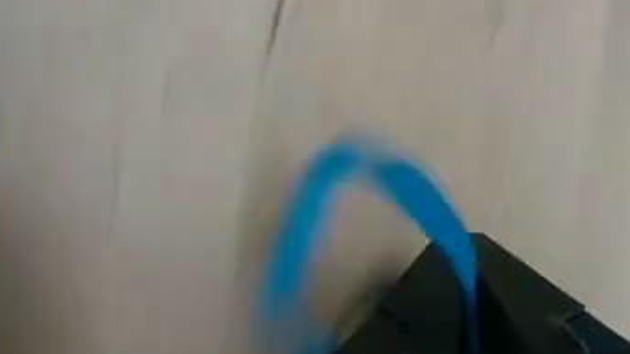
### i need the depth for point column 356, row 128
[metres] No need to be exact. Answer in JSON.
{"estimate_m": 0.24}

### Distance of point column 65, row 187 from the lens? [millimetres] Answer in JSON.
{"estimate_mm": 241}

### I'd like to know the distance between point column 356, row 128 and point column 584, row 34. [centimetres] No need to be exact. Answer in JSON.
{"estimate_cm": 11}

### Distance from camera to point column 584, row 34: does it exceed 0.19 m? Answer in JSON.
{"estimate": true}

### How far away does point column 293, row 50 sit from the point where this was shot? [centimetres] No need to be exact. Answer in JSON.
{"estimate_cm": 24}

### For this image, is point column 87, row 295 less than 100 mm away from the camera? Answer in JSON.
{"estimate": false}

